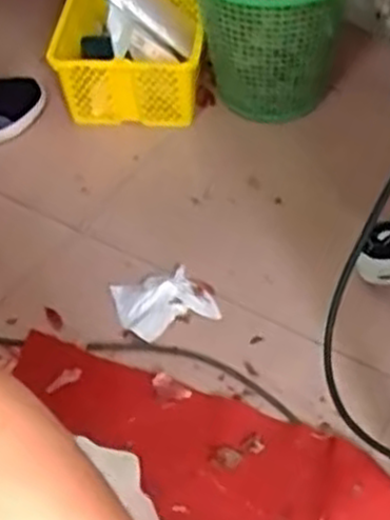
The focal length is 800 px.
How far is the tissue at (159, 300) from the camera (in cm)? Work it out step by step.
Edges: (118, 322), (213, 293)
True size ~ 12.3 cm
Apparent size = sqrt((213 - 118)**2 + (322 - 293)**2) = 99 px
Distance = focal length * true size / apparent size = 800 * 12.3 / 99 = 99.4 cm
